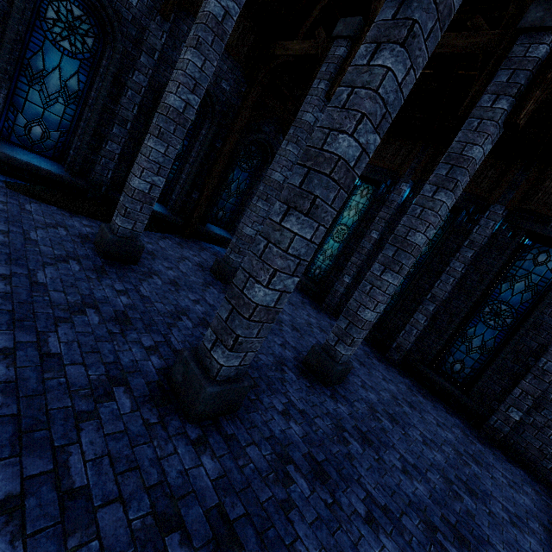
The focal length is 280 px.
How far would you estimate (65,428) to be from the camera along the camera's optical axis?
2357 millimetres

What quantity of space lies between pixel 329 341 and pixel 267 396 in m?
1.88

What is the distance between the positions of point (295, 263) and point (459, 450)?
6.13 metres

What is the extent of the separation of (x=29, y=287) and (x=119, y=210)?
7.64 ft

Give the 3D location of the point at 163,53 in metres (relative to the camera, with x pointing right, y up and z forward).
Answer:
(-3.05, 6.03, 7.49)

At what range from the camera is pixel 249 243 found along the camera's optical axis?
7.79m

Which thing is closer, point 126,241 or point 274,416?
point 274,416

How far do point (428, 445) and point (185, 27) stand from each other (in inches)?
458

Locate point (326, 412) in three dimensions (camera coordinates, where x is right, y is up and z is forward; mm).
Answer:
(841, -2279, 4602)

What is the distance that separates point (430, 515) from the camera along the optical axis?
367cm

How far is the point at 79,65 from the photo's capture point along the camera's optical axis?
22.6ft

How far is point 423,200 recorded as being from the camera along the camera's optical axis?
16.1ft

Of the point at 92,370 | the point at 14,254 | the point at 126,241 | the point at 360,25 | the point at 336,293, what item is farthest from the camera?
the point at 336,293

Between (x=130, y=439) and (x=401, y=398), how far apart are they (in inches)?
252

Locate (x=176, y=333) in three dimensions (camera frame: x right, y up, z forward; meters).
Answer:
(-1.61, -0.93, 4.46)

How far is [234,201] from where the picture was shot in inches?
460

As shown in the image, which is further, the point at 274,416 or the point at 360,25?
the point at 360,25

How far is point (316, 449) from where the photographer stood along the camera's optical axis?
3.69 meters

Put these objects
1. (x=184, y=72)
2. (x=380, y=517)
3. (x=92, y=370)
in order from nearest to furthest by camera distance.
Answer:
1. (x=92, y=370)
2. (x=380, y=517)
3. (x=184, y=72)

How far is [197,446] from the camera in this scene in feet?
9.30

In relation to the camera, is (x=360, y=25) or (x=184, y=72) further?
(x=360, y=25)

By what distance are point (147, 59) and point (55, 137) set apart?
10.4 ft

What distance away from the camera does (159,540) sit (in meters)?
2.00
